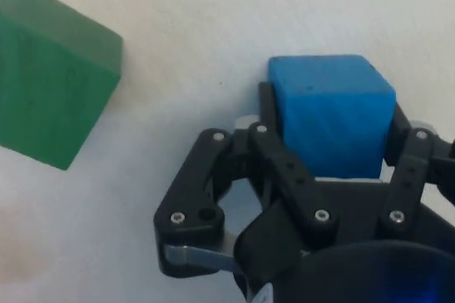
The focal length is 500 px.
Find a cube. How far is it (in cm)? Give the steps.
Pixel: (335, 101)
Edges: (282, 118), (392, 116)
Apparent span = sqrt((392 - 282)**2 + (118 - 116)**2) = 110 px
Real span ~ 4.6 cm
Depth = focal length * real span / apparent span = 500 * 4.6 / 110 = 20.9 cm
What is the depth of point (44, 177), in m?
0.263
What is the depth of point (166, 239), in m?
0.152
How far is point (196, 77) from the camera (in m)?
0.252
